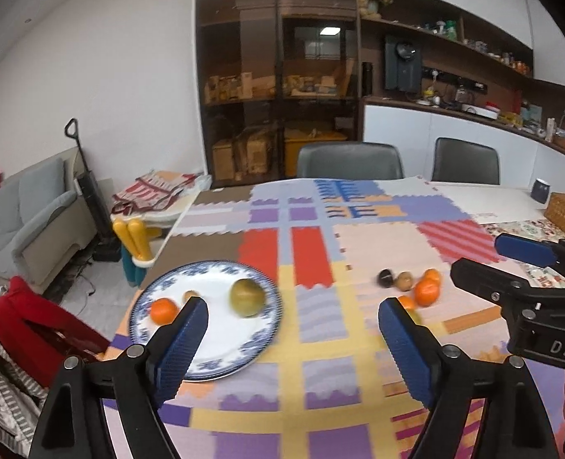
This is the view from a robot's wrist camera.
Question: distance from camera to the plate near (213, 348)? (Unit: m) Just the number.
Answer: 0.273

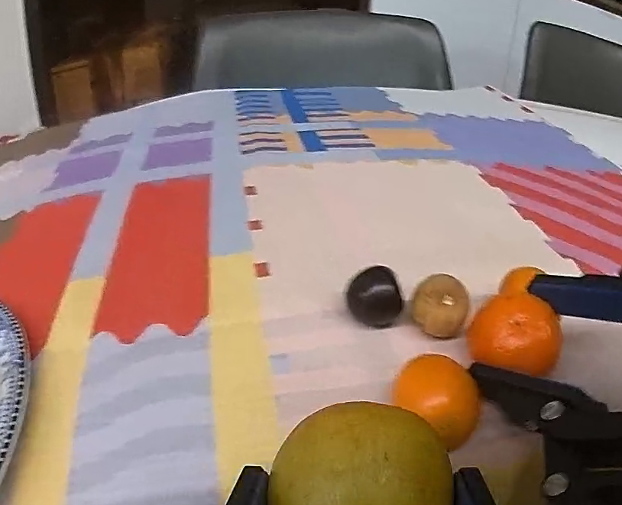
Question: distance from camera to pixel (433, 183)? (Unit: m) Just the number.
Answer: 0.347

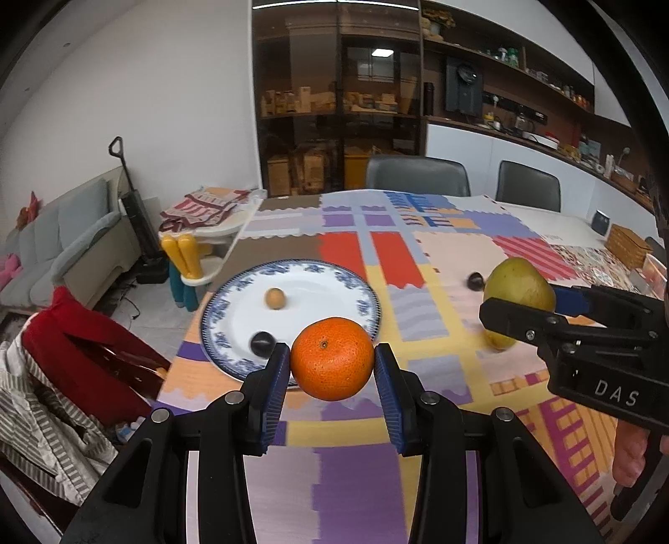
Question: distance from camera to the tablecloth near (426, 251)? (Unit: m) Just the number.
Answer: 0.433

